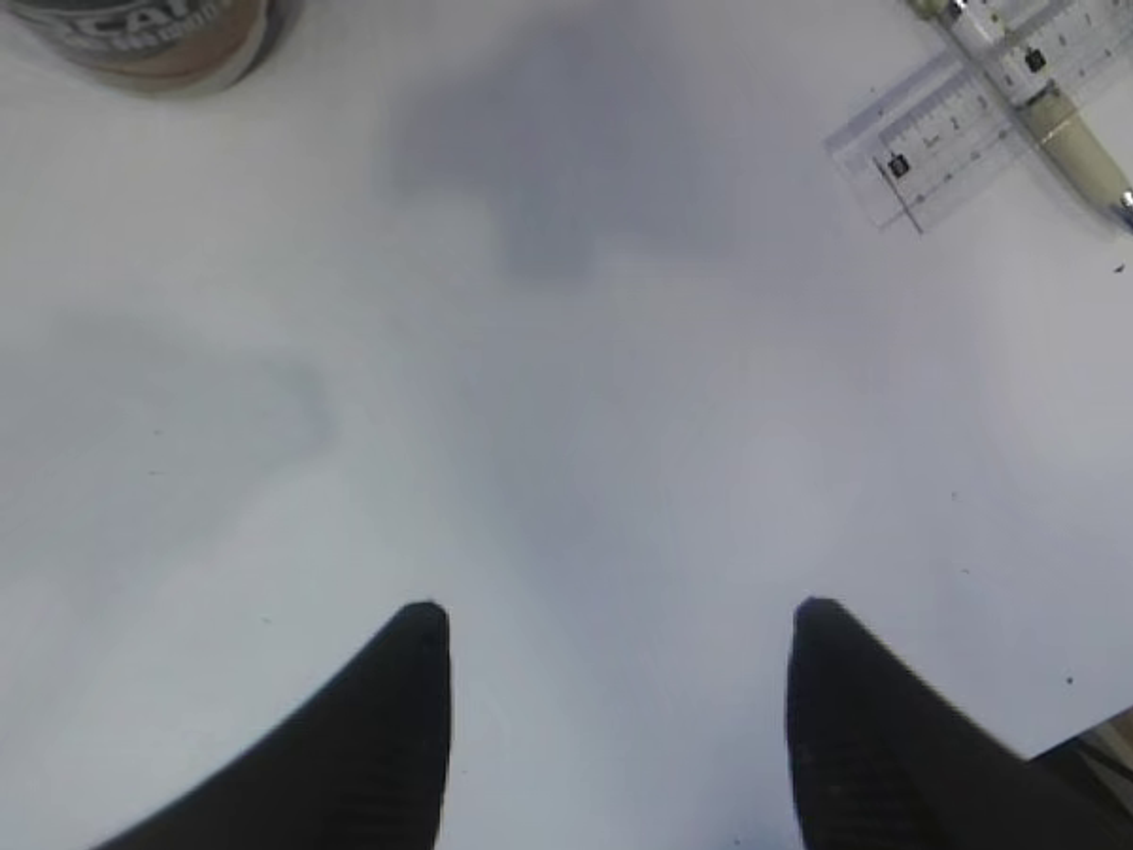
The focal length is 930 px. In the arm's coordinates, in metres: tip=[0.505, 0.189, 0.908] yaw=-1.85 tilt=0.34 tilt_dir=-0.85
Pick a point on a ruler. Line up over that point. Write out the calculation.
Ruler: at (937, 136)
Going straight down, the gripper lands at: (522, 497)
Offset right in the image ≈ 0.118 m
Offset up in the image ≈ 0.101 m
Image right, in the arm's axes = (cos(yaw), sin(yaw)) = (cos(-1.85), sin(-1.85)) = (-0.276, -0.961)
Image up, in the arm's axes = (-sin(yaw), cos(yaw)) = (0.961, -0.276)
Move = offset right × image right + offset up × image up = 0.118 × (-0.276, -0.961) + 0.101 × (0.961, -0.276) = (0.064, -0.141) m
New position = tip + move = (0.505, 0.189) + (0.064, -0.141) = (0.569, 0.048) m
Length of the move = √(0.064² + (-0.141)²) = 0.155 m
Already lined up (within 0.02 m)? 0.155 ≥ 0.02, so no
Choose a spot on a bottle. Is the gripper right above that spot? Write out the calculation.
Bottle: at (140, 46)
Going straight down, the gripper lands at: (522, 497)
Offset right in the image ≈ -0.081 m
Offset up in the image ≈ 0.101 m
Image right, in the arm's axes = (cos(yaw), sin(yaw)) = (cos(-1.85), sin(-1.85)) = (-0.276, -0.961)
Image up, in the arm's axes = (-sin(yaw), cos(yaw)) = (0.961, -0.276)
Move = offset right × image right + offset up × image up = -0.081 × (-0.276, -0.961) + 0.101 × (0.961, -0.276) = (0.119, 0.050) m
New position = tip + move = (0.505, 0.189) + (0.119, 0.050) = (0.624, 0.239) m
Length of the move = √(0.119² + 0.050²) = 0.129 m
Lined up (within 0.02 m)? 0.129 ≥ 0.02, so no
